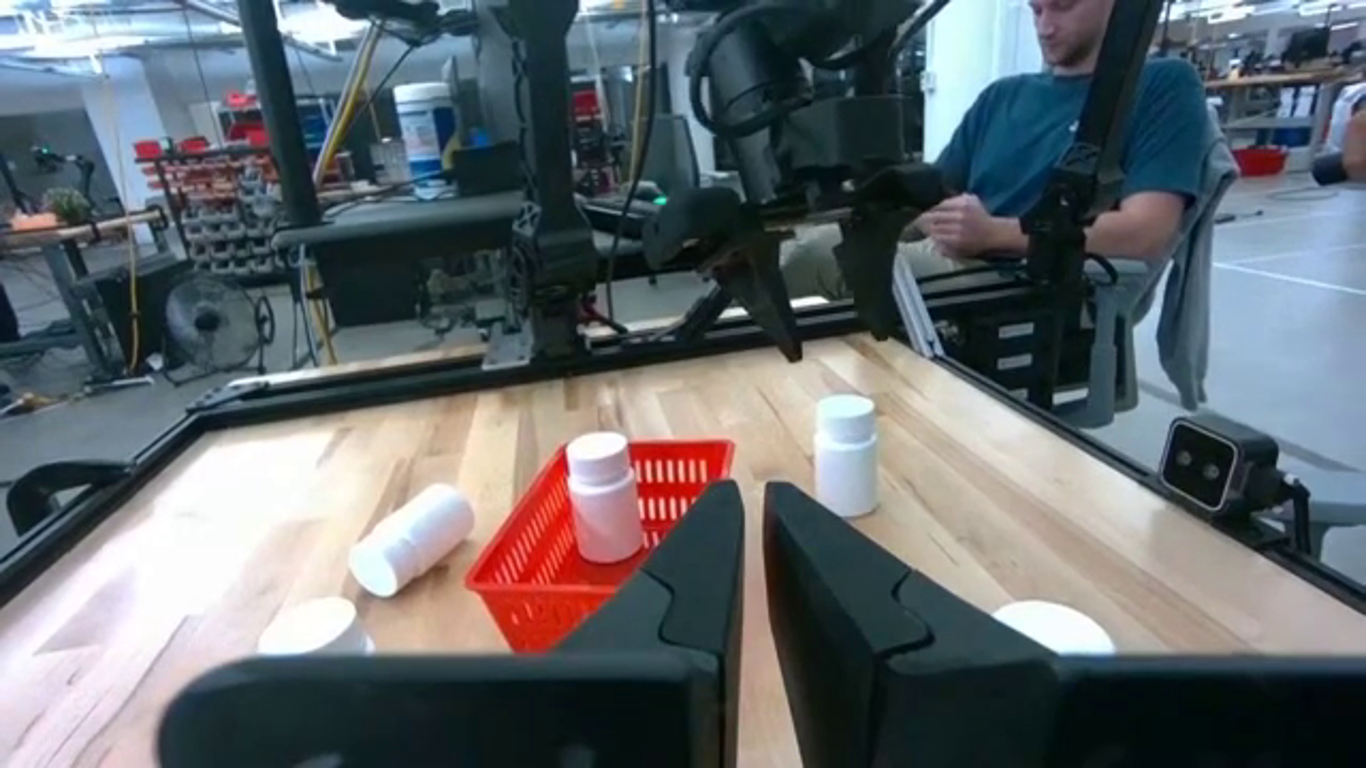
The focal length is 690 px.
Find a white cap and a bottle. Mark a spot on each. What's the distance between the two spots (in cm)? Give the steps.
White cap: at (314, 628), depth ≈ 27.8 cm
Bottle: at (609, 534), depth ≈ 40.0 cm
Difference across the image ≈ 10.6 cm
Depth difference = 40.0 - 27.8 = 12.2 cm
Total distance = √(difference across the image² + depth difference²) = √(10.6² + 12.2²) = 16.2 cm
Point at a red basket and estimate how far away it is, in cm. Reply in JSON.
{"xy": [547, 594], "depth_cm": 32.8}
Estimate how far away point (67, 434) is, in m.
2.734
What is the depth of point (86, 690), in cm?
37.1
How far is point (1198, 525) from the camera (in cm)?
41.5
